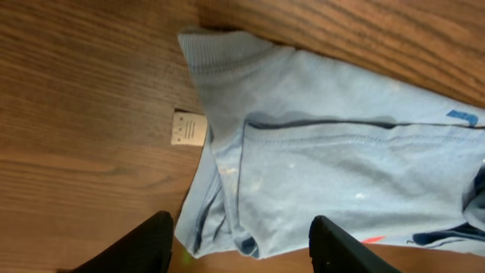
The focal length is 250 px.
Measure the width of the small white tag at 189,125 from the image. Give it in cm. Probably around 2.2 centimeters.
